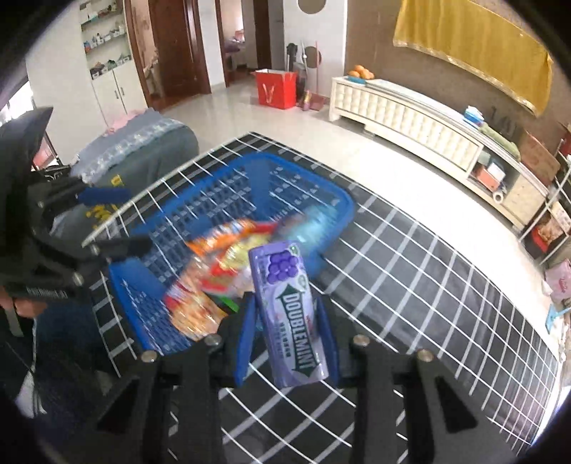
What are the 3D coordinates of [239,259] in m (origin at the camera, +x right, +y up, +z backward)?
(-0.062, -0.023, -0.285)

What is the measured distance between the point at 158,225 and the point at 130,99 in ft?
8.774

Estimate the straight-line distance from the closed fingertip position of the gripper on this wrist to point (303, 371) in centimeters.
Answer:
4.3

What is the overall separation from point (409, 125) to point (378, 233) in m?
1.274

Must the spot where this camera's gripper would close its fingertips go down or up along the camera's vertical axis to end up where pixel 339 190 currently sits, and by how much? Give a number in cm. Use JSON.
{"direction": "up", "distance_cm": 9.6}

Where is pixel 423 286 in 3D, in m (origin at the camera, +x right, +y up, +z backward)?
(0.224, -0.072, -0.303)

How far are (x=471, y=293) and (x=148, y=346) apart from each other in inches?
18.81

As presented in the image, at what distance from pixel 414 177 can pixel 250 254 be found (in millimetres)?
1369

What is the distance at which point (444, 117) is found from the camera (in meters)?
0.916

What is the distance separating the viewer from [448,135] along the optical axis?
977 mm

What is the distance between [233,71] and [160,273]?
4.493 meters

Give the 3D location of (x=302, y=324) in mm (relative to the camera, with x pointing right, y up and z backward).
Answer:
(8, -42, -106)

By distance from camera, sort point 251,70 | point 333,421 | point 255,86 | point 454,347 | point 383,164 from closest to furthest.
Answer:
point 333,421 → point 454,347 → point 383,164 → point 255,86 → point 251,70

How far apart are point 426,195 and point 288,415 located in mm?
1274

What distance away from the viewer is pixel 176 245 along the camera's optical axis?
27.2 cm

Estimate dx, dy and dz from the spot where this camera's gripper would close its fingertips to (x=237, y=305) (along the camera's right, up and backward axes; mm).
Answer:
(-61, -40, -124)

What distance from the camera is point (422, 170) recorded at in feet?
3.915

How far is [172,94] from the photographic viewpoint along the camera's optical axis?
8.546 feet

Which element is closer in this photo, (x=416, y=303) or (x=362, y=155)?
(x=416, y=303)

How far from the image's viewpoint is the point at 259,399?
22.3 cm

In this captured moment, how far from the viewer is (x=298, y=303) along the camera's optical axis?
0.110 metres

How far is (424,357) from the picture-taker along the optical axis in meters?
0.064

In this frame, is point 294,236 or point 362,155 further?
point 362,155

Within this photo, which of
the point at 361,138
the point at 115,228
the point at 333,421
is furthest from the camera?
the point at 361,138

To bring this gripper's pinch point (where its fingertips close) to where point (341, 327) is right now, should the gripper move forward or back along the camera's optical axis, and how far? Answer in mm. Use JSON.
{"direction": "back", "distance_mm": 40}

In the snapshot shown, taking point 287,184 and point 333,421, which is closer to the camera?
point 333,421

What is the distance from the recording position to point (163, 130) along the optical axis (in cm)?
69.8
